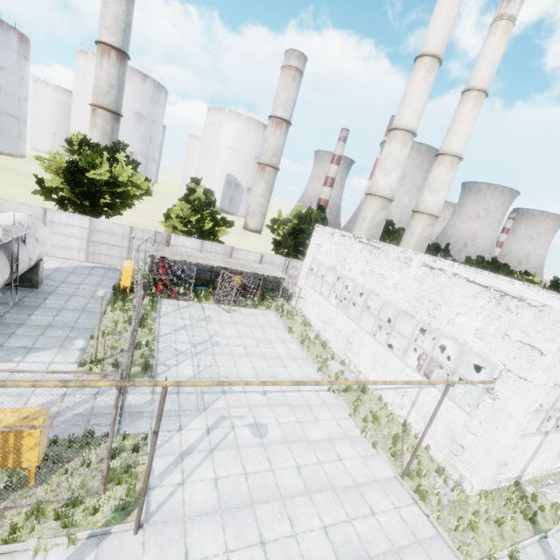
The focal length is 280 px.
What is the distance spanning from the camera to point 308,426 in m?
12.2

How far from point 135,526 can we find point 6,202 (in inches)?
932

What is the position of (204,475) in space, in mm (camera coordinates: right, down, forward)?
(-2418, 6248, 8945)

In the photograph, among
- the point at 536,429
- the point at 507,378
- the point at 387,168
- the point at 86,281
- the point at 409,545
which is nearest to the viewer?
the point at 409,545

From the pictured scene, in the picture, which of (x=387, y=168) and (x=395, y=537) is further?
(x=387, y=168)

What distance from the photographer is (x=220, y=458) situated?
9.69m

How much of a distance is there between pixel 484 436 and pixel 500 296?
18.2 ft

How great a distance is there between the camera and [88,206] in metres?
23.8

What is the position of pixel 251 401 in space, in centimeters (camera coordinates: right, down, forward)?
(-130, 555, 1281)

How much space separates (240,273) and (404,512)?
17.4m

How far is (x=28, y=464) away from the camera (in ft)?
23.4

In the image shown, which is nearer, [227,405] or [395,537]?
[395,537]

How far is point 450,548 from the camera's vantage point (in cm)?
891

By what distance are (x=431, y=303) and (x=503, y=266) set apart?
140 ft

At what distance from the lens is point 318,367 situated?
17.0 metres

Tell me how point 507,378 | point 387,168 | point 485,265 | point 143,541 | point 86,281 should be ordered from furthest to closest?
point 485,265 > point 387,168 > point 86,281 > point 507,378 > point 143,541

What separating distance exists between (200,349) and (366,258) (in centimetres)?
1181

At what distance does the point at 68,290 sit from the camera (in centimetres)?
1773

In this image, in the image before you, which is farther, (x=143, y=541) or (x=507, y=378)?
(x=507, y=378)

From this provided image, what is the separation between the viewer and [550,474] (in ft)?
45.1

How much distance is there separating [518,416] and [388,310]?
13113 millimetres

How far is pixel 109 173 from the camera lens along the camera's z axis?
923 inches

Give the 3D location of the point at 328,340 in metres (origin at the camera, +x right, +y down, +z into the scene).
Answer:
(3.63, 4.54, 20.91)
